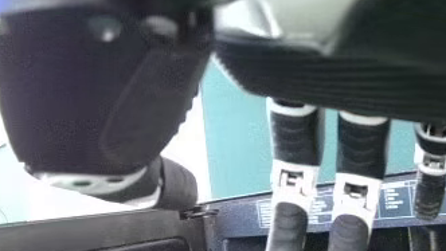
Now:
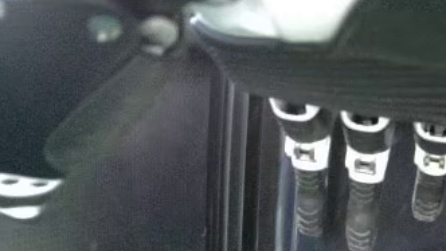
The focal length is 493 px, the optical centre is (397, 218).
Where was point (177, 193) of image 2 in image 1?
out of view
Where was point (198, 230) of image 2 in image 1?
out of view
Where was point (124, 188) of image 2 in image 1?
out of view
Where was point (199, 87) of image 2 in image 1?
out of view
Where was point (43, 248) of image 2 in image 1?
out of view
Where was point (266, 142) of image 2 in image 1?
out of view
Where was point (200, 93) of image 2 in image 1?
out of view
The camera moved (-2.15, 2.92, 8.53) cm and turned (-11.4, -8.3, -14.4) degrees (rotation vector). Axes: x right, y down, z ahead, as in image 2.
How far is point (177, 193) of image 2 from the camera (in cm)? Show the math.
In image 1: out of view, so can't triangulate
Depth by eye ≈ 30.7 cm
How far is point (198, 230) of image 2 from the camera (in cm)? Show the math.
In image 1: out of view, so can't triangulate
Depth by eye ≈ 32.8 cm
